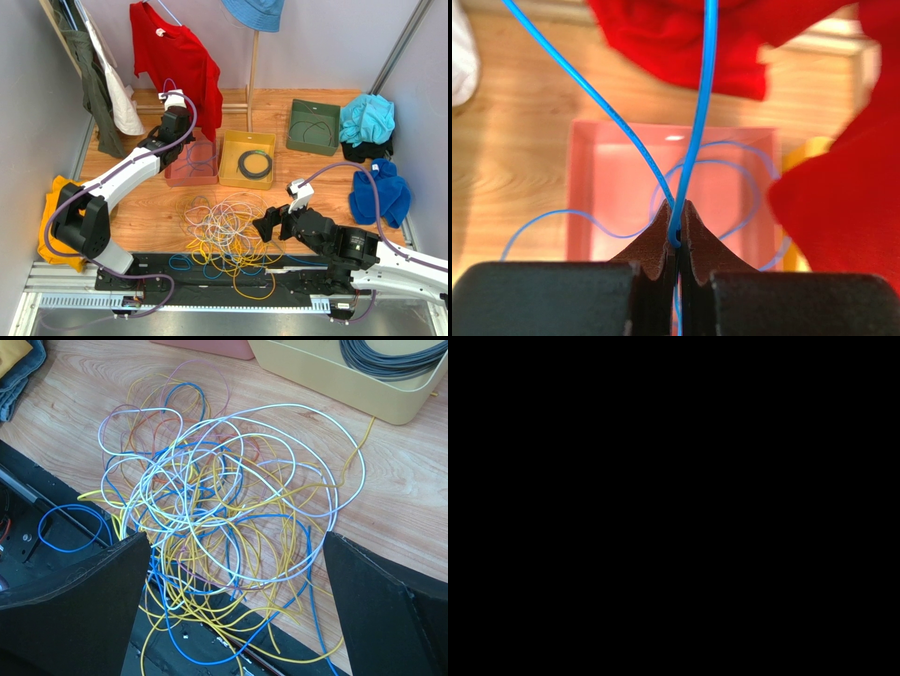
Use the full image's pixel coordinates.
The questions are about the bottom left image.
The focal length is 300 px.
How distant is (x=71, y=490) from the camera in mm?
420

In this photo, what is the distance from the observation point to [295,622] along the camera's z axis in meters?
0.249

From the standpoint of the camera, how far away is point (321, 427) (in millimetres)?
302

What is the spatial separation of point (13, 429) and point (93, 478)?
0.207 metres

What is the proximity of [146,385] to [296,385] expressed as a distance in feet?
0.667

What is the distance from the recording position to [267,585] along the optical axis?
0.283m

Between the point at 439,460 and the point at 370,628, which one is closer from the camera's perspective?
the point at 370,628

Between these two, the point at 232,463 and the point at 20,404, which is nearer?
the point at 232,463

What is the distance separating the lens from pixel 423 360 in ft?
0.864

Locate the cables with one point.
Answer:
(221, 514)

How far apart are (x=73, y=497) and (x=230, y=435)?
0.235 meters

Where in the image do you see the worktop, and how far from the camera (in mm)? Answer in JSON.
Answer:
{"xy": [447, 480], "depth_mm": 249}

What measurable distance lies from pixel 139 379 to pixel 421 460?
35.7 cm

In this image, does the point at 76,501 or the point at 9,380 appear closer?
the point at 76,501

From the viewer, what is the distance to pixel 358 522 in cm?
27.0

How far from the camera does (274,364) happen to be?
312 mm

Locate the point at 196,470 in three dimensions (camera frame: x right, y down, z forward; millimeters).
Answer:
(-31, -42, 340)

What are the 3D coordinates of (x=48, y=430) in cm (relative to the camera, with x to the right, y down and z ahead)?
(-26.5, -11.7, 46.2)

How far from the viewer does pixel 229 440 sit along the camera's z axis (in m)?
0.319
